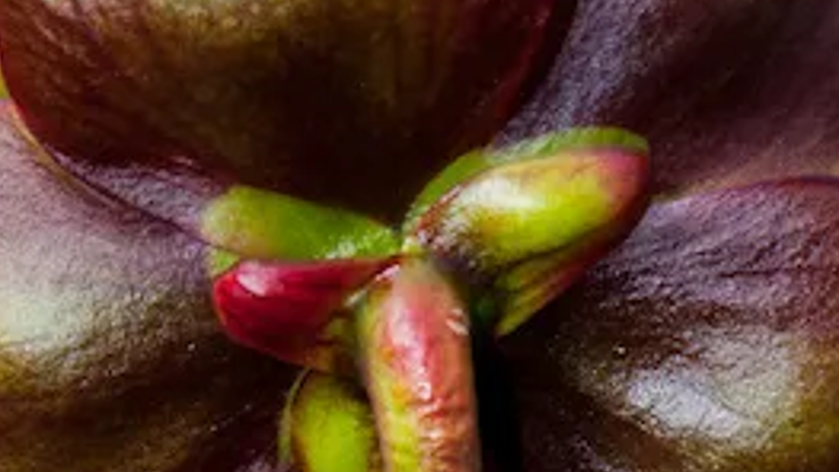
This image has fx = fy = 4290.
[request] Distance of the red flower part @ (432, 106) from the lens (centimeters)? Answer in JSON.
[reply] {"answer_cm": 19.1}
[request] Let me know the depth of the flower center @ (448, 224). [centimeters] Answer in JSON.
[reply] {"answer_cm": 19.3}
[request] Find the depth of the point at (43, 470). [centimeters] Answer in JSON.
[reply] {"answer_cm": 19.6}
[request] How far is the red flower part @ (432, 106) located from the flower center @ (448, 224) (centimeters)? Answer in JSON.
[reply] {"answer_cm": 0.6}
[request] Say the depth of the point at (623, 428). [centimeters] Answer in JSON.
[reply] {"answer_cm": 19.4}
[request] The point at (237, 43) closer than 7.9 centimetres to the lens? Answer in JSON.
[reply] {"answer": false}
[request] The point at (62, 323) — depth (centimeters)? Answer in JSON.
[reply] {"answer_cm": 19.4}
